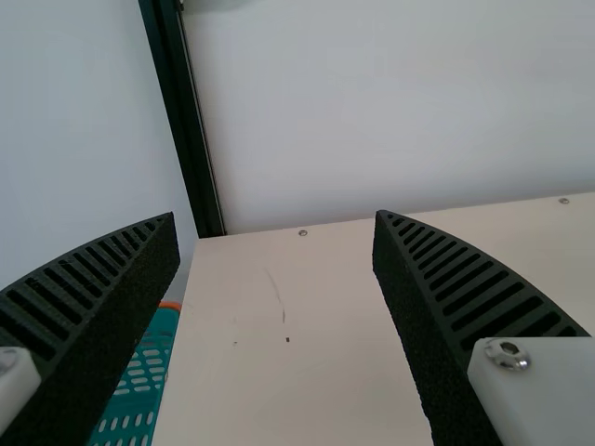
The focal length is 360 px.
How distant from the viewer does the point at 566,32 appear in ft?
1.729

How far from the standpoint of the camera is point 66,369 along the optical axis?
0.241 feet

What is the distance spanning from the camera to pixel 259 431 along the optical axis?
0.319 m

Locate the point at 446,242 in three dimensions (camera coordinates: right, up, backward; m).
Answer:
(0.043, -0.007, -0.104)

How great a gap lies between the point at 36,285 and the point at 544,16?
26.21 inches

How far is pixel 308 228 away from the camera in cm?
58.3

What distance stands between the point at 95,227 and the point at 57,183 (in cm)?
9.0

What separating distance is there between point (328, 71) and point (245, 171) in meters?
0.199

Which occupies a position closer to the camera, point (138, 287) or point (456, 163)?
point (138, 287)

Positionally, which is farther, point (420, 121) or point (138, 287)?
point (420, 121)

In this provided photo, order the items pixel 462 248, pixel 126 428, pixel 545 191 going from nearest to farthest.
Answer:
pixel 462 248
pixel 126 428
pixel 545 191

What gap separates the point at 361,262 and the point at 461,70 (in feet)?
1.073

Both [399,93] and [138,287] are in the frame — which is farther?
[399,93]

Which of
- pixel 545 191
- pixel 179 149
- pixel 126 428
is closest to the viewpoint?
pixel 179 149

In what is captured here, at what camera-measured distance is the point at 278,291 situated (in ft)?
1.531

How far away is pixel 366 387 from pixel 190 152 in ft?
1.233

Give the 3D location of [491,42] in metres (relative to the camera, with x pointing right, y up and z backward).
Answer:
(0.283, 0.255, -0.523)

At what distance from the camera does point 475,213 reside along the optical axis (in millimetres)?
587

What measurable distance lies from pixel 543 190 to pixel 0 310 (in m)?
0.785

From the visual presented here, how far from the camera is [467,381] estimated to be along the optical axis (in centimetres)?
6.8

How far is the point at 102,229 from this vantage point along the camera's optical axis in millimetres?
611

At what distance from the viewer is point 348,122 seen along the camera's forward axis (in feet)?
1.853

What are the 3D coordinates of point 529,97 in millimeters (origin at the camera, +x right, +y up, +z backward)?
(370, 192, -573)
